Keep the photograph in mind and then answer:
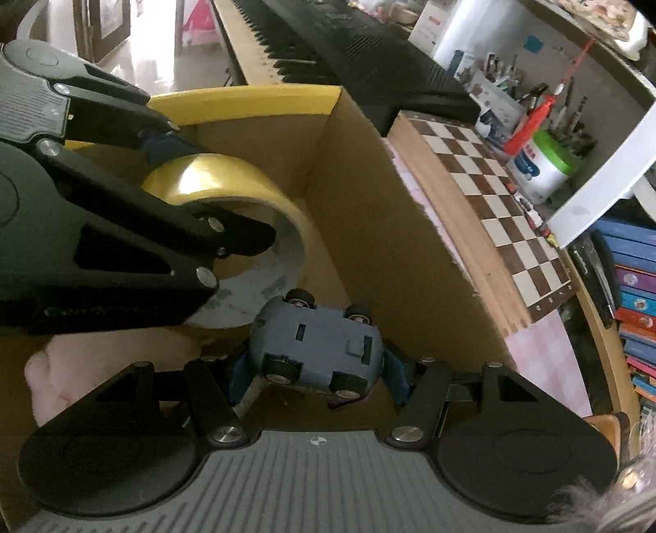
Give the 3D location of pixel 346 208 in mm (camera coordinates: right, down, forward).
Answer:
(20, -44, 205)

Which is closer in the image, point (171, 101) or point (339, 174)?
point (171, 101)

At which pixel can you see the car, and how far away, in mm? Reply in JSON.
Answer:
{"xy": [318, 347], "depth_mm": 115}

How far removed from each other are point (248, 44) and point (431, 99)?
32.6 cm

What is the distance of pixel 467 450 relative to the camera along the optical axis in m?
0.05

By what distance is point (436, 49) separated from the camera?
452 millimetres

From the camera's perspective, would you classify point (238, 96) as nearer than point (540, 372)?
Yes

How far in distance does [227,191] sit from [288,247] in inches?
2.18

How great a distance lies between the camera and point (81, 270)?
47 mm

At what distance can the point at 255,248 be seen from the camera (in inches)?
5.13

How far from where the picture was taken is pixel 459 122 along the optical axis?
1.207 ft

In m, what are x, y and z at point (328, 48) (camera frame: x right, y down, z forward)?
(0.019, -0.376, 0.412)

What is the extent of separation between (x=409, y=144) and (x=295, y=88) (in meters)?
0.20

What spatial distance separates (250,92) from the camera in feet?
0.52

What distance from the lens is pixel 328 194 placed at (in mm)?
224

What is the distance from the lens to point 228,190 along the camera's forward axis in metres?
0.11

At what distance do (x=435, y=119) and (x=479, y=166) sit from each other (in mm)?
90

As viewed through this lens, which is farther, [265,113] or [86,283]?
[265,113]
